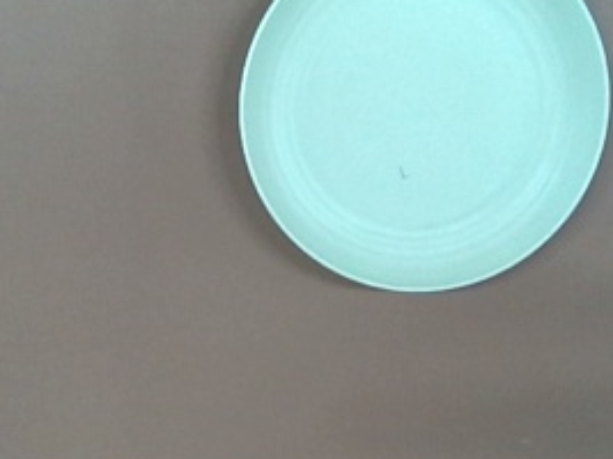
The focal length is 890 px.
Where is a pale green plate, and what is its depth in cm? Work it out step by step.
Location: (428, 74)
Edge pixels: (242, 104), (607, 104)
Size in the image = 607 - 242 = 365 px
Physical size ~ 22.1 cm
Distance = focal length * physical size / size in the image = 890 * 22.1 / 365 = 53.9 cm
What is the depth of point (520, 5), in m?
0.538
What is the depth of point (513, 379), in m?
0.594
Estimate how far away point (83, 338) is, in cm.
59.1
